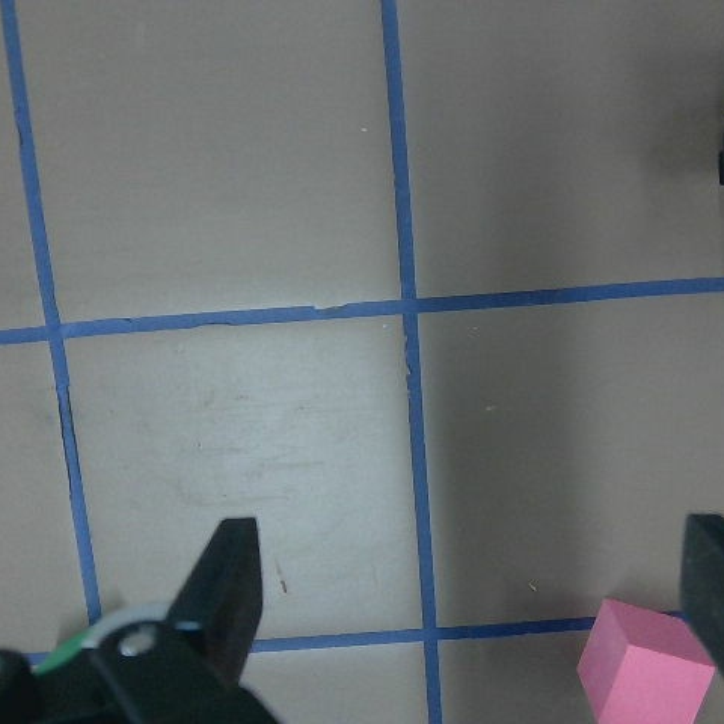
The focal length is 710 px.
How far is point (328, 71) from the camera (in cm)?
44.7
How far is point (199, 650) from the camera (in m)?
0.107
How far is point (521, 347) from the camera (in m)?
0.476
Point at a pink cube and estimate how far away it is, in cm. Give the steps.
Location: (646, 671)
Opposite edges: (584, 653), (704, 693)
Span in pixels = √((704 − 584)² + (693 − 653)²) = 126 px
True span ≈ 8.1 cm
Distance from the camera = focal length × true span / span in pixels = 710 × 8.1 / 126 = 45.6 cm
